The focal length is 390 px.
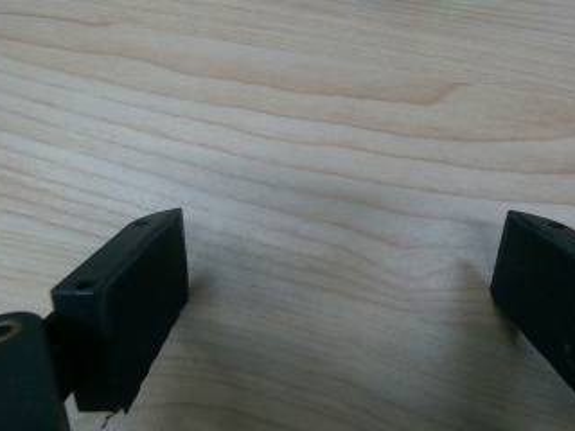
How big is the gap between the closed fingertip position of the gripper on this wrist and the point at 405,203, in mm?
24

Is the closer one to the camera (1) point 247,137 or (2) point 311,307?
(2) point 311,307

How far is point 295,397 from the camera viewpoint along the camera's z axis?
0.090 m

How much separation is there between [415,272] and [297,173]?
45 millimetres

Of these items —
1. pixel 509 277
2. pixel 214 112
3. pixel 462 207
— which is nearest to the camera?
pixel 509 277

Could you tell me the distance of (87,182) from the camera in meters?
0.120

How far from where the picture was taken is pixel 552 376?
0.293 feet

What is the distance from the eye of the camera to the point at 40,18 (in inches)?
6.19

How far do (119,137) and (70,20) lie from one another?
6.7cm

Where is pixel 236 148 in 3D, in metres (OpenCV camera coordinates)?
(-0.016, -0.021, 0.124)

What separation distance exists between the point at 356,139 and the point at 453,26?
68 mm

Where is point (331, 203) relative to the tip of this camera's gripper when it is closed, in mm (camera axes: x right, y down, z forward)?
(0, -10, 1)

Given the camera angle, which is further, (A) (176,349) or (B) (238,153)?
(B) (238,153)

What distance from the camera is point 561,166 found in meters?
0.116

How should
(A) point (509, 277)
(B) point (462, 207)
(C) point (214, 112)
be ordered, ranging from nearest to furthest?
1. (A) point (509, 277)
2. (B) point (462, 207)
3. (C) point (214, 112)

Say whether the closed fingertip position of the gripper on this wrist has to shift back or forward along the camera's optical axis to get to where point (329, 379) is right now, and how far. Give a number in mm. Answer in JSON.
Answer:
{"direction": "back", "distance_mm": 21}

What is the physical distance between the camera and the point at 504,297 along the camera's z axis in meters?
0.093

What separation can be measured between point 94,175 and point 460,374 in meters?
0.116

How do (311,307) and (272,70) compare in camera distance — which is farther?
(272,70)

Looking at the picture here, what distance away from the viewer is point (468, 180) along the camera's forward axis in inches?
4.53

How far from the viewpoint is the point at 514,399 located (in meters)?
0.088

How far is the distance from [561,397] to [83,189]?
13.8 centimetres

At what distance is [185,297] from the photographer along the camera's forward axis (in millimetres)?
101

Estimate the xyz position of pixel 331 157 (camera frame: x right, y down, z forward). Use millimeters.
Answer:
(14, -18, 121)

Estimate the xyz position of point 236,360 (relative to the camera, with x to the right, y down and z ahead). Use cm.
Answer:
(-1.2, 3.5, 9.4)

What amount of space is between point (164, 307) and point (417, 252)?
0.217 ft

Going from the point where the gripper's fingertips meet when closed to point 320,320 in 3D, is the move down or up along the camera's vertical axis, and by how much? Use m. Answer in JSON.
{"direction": "down", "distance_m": 0.020}
